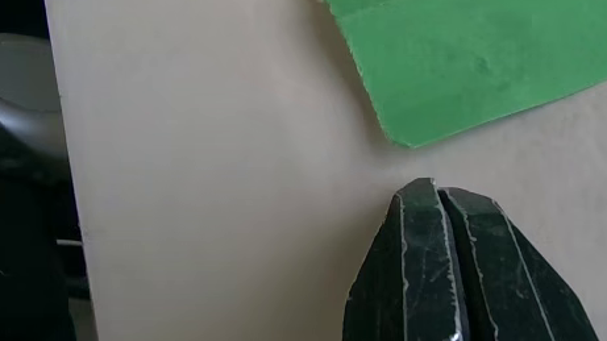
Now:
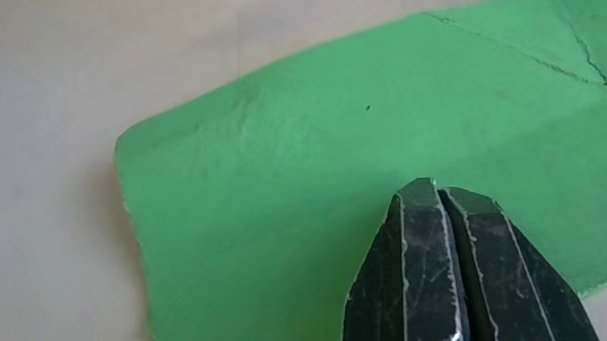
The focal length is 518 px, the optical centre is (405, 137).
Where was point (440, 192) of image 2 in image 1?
on the gripper
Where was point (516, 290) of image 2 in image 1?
on the gripper
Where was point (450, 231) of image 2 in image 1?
on the gripper
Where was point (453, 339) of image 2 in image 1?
on the gripper
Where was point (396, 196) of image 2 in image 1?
on the gripper
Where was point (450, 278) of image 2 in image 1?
on the gripper
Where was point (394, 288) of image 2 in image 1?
on the gripper
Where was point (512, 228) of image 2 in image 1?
on the gripper
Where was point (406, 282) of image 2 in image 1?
on the gripper
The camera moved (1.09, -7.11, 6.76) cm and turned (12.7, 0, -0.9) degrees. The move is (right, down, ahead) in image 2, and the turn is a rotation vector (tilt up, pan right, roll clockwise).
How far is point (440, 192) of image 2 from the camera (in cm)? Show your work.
Match in image 1: it moves with the camera, so can't triangulate
Depth ≈ 9.3 cm
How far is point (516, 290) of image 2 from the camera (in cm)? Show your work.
Match in image 1: it moves with the camera, so can't triangulate
Depth ≈ 6.5 cm
